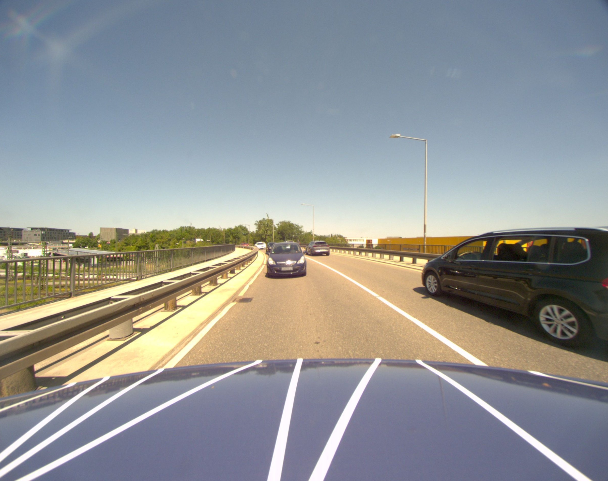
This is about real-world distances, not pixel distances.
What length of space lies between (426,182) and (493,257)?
13766 mm

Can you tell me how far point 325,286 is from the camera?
27.6 ft

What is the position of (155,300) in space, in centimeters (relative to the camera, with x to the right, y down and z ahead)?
(-238, 97, 368)

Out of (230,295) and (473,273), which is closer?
(473,273)

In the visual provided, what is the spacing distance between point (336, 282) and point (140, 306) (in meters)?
6.41

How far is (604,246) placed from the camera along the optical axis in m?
2.89

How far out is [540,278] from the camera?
141 inches

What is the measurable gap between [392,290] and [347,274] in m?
3.77

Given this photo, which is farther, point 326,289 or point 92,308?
point 326,289

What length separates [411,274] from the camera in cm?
1064

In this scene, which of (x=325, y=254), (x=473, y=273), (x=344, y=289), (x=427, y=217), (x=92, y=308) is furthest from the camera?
(x=325, y=254)

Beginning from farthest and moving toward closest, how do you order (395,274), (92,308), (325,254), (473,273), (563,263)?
(325,254) → (395,274) → (92,308) → (473,273) → (563,263)

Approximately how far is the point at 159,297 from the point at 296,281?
5419mm

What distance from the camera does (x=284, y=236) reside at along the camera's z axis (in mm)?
75176

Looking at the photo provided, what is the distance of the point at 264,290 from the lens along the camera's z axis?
793 centimetres

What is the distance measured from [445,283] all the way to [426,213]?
1264cm

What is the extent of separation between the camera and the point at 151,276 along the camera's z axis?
8.57 metres

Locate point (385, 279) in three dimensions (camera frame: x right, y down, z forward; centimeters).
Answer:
(337, 159, 955)

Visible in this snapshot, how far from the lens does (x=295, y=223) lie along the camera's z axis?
76050 millimetres

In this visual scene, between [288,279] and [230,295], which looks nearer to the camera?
[230,295]

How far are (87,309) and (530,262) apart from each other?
8.54m

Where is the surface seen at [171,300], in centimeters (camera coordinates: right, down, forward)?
(-251, 113, 433)

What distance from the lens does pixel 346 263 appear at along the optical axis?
15.6m
